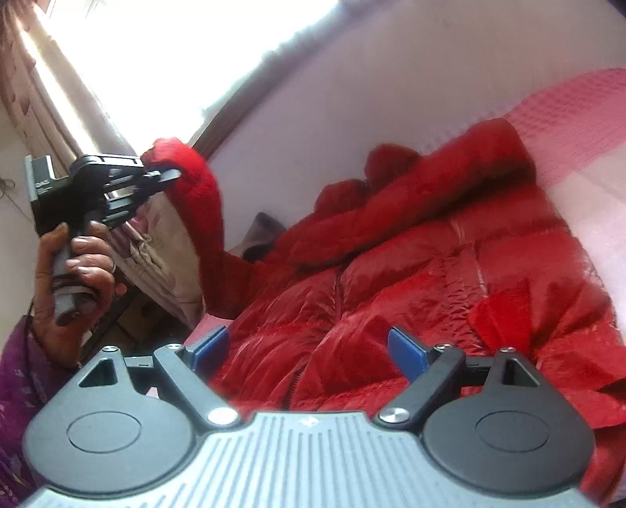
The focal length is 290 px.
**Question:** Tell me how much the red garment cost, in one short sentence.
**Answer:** I can't tell its price from the photo.

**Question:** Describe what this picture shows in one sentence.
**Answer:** A gripper's blue-padded jaws are in front of a red puffy jacket on a pink and white surface, while a person's hand on the left holds a black gripping device that pinches a red fuzzy part by a bright window.

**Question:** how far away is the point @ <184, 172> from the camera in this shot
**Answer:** roughly 359mm

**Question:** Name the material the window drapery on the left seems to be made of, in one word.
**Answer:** Fabric

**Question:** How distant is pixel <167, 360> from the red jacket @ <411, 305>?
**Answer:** roughly 162mm

